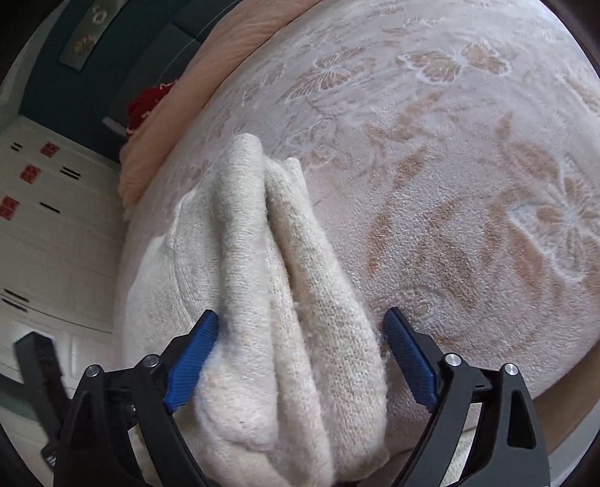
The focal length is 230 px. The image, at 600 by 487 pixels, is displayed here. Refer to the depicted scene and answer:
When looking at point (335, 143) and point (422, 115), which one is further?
point (335, 143)

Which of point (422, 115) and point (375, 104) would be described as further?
point (375, 104)

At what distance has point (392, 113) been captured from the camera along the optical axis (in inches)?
5.76

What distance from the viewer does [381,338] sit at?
10.4cm

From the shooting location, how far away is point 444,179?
0.107 m

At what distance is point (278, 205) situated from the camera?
13.2 cm

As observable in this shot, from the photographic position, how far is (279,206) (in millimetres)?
132

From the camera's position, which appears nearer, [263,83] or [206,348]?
[206,348]

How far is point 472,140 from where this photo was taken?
0.326 feet

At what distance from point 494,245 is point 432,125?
9.0 centimetres

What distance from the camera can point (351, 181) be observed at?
151 mm

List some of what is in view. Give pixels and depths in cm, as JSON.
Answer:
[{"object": "sweater", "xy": [270, 299], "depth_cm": 11.6}]

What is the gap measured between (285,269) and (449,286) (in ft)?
0.278

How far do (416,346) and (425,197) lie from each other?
3.12 inches

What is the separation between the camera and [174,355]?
0.072 meters

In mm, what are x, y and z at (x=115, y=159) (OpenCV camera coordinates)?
(-1800, -897, 1573)

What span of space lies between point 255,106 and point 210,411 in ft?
1.349

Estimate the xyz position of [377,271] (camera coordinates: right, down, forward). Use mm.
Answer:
(40, 10, 119)
